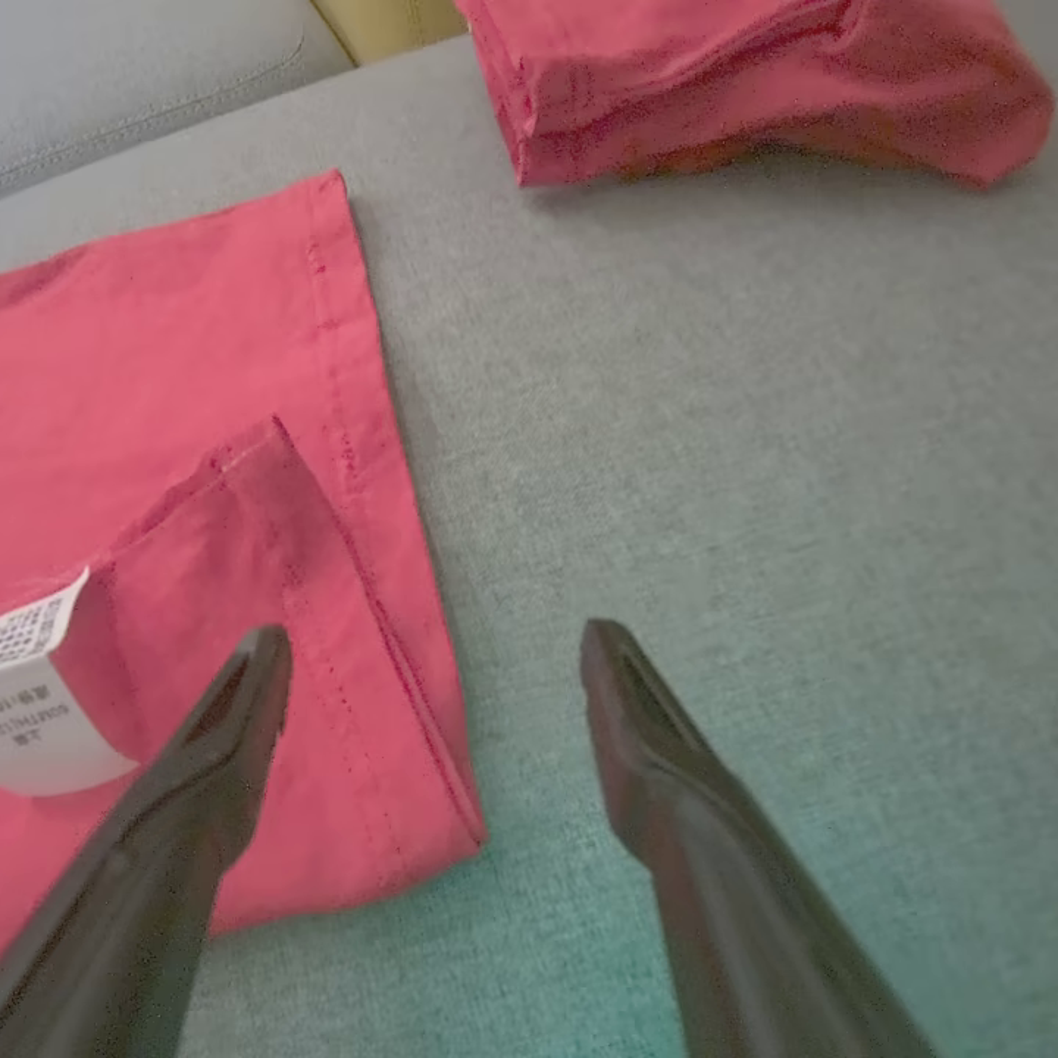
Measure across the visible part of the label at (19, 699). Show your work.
Actual span ≈ 3.6 cm
Edge pixels: (0, 615), (42, 795)
Span in pixels = sqrt((42 - 0)^2 + (795 - 615)^2) = 185 px
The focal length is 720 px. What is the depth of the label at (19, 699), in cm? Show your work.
Depth = focal length * actual span / span in pixels = 720 * 3.6 / 185 = 14.0 cm
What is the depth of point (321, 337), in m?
0.20
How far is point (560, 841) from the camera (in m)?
0.13
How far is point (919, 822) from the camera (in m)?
0.12
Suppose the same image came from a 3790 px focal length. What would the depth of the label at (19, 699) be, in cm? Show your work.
Depth = focal length * actual span / span in pixels = 3790 * 3.6 / 185 = 73.8 cm
